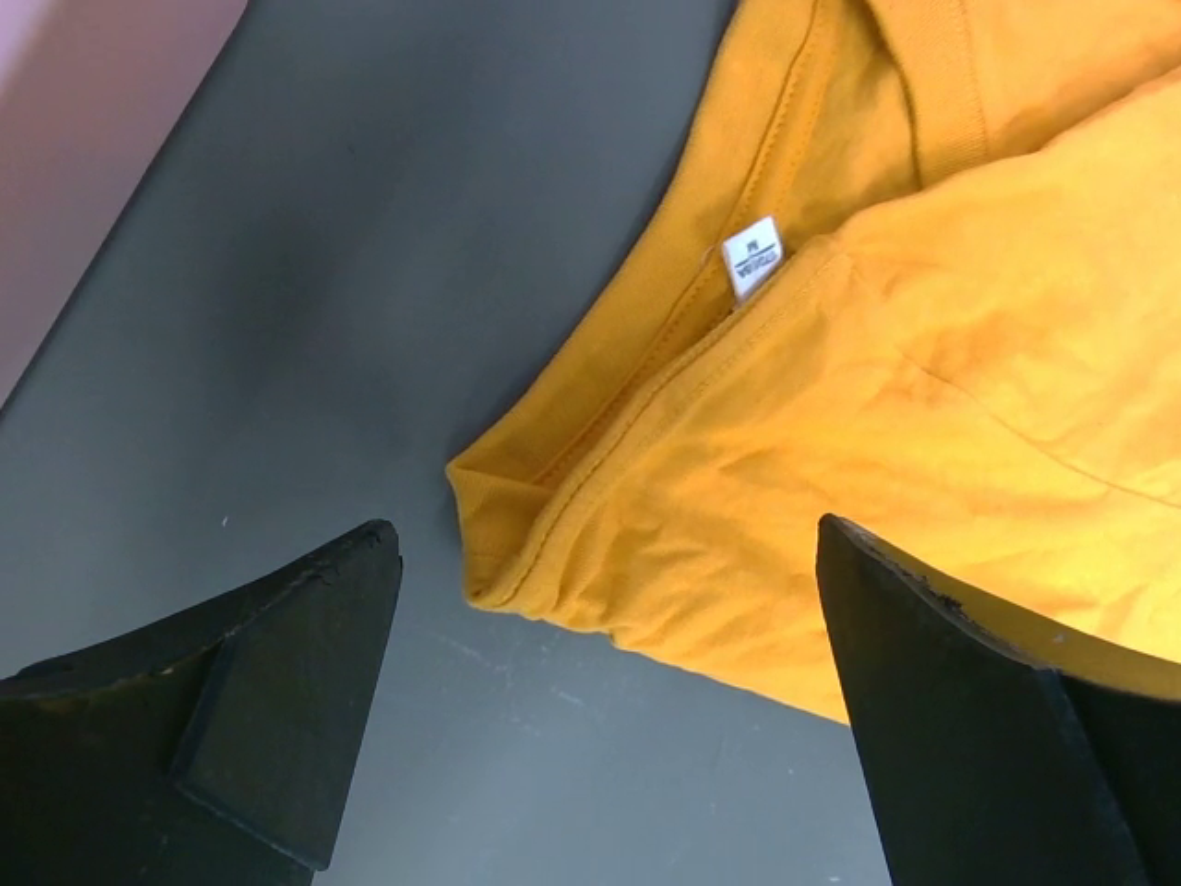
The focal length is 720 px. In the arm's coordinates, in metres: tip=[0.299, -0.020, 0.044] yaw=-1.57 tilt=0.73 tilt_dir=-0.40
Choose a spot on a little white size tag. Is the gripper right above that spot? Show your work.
Little white size tag: at (751, 253)
Spot straight below the gripper: (580, 512)
Offset right in the image ≈ 0.047 m
Offset up in the image ≈ 0.059 m
Image right, in the arm's axes = (cos(yaw), sin(yaw)) = (cos(-1.57), sin(-1.57)) = (0.001, -1.000)
Image up, in the arm's axes = (-sin(yaw), cos(yaw)) = (1.000, 0.001)
Move = offset right × image right + offset up × image up = 0.047 × (0.001, -1.000) + 0.059 × (1.000, 0.001) = (0.059, -0.047) m
New position = tip + move = (0.299, -0.020) + (0.059, -0.047) = (0.358, -0.067) m
Distance to move = √(0.059² + (-0.047)²) = 0.075 m
Lined up (within 0.02 m)? 0.075 ≥ 0.02, so no
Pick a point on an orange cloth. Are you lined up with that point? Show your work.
Orange cloth: at (953, 377)
Spot straight below the gripper: (580, 512)
Offset right in the image ≈ 0.110 m
Offset up in the image ≈ 0.026 m
Image right, in the arm's axes = (cos(yaw), sin(yaw)) = (cos(-1.57), sin(-1.57)) = (0.001, -1.000)
Image up, in the arm's axes = (-sin(yaw), cos(yaw)) = (1.000, 0.001)
Move = offset right × image right + offset up × image up = 0.110 × (0.001, -1.000) + 0.026 × (1.000, 0.001) = (0.026, -0.110) m
New position = tip + move = (0.299, -0.020) + (0.026, -0.110) = (0.325, -0.130) m
Distance to move = √(0.026² + (-0.110)²) = 0.113 m
Lined up (within 0.02 m)? 0.113 ≥ 0.02, so no
